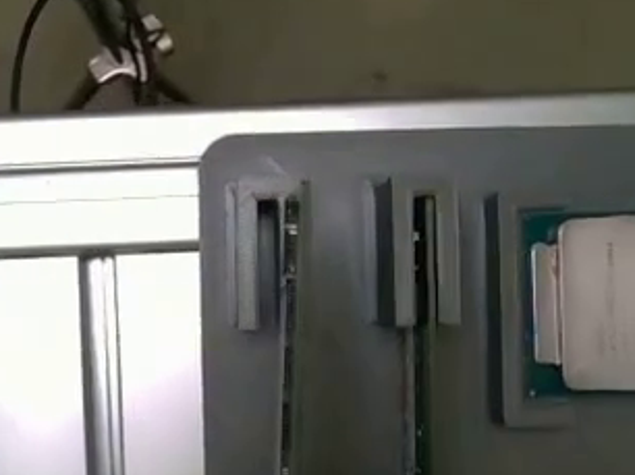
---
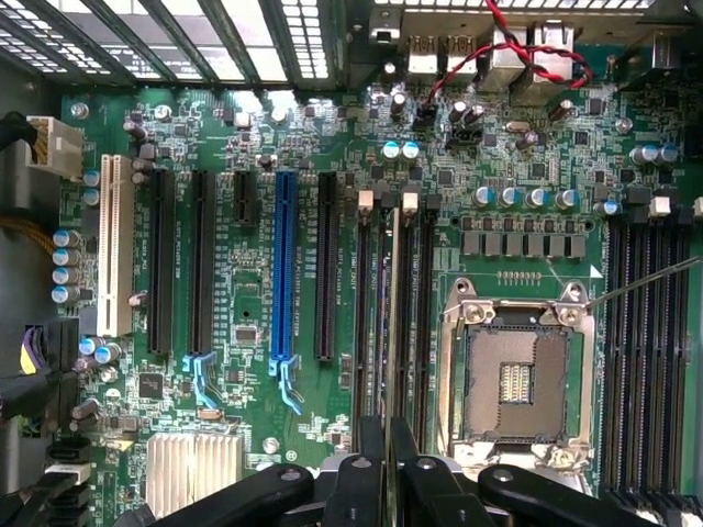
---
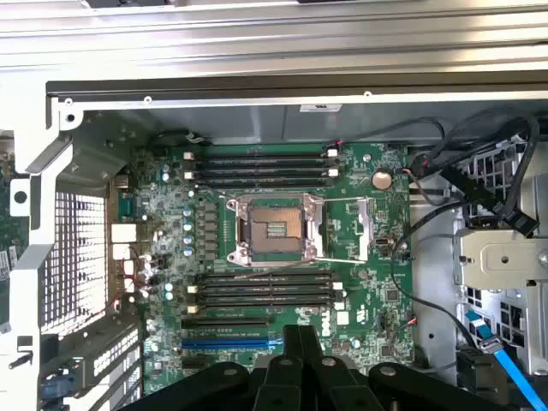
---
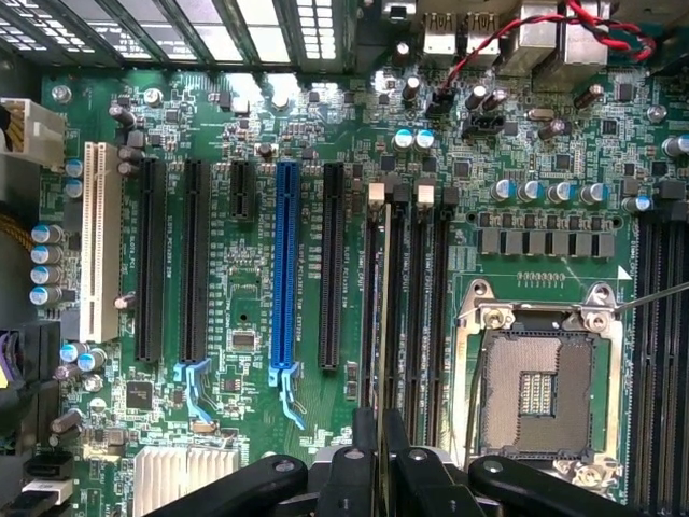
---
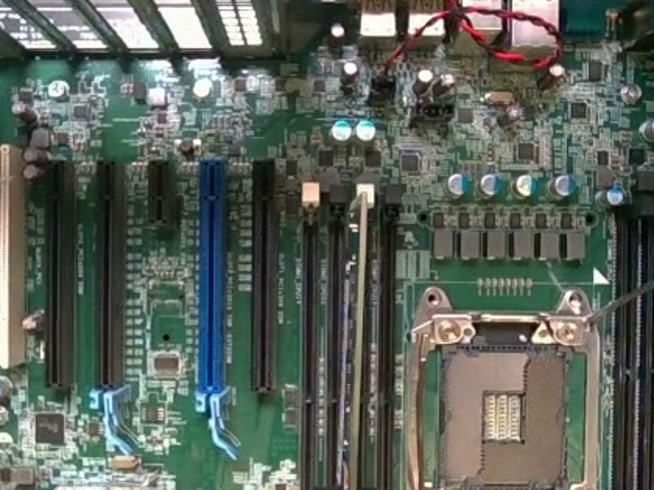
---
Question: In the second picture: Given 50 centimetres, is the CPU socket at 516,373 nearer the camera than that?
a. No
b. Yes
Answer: b.

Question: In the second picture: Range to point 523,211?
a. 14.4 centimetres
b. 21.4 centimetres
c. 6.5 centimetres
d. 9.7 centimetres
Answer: b.

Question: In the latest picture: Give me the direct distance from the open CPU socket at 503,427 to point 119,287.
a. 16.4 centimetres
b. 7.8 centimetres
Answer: a.

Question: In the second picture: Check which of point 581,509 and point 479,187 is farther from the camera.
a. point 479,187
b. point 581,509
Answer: a.

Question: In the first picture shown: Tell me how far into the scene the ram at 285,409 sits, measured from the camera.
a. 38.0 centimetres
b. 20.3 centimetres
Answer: b.

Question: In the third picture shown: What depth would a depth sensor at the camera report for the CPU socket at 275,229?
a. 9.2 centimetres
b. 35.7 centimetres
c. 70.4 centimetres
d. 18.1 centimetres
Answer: b.

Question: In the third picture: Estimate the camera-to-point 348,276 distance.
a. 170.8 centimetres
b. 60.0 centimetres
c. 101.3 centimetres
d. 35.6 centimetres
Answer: d.

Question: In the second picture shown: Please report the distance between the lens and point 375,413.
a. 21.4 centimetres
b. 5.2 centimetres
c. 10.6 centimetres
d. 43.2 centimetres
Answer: a.

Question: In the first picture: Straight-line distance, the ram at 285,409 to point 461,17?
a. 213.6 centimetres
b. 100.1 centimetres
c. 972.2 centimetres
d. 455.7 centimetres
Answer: b.

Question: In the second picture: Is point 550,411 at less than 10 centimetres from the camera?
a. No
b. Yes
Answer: a.

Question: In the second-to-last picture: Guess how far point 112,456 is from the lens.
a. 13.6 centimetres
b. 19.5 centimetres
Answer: b.

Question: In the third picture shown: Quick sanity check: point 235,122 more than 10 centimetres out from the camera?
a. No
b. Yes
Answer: b.

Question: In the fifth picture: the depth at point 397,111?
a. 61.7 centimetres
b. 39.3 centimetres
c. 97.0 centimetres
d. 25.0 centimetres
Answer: d.

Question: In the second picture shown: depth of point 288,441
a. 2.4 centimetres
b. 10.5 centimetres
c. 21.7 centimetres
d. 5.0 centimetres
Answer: c.

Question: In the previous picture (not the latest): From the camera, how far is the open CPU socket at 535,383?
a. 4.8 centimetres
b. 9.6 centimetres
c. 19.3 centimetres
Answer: c.

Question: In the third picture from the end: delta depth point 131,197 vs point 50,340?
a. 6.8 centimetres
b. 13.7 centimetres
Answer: b.

